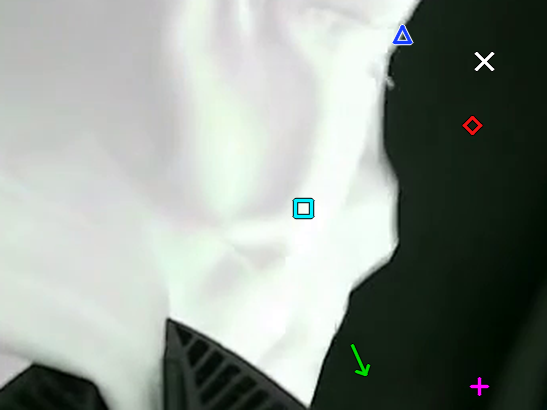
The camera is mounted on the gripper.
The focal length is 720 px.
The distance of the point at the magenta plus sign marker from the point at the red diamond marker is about 7.1 cm.
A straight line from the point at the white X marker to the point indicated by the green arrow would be 8.9 cm long.
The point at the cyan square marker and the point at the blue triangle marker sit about 5.2 cm from each other.
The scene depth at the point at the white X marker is 19.9 cm.
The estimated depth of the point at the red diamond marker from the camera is 20.0 cm.
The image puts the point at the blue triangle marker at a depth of 19.1 cm.
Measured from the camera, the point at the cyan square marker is 18.2 cm away.
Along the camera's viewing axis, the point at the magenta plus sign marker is 20.8 cm out.
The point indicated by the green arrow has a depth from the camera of 20.3 cm.
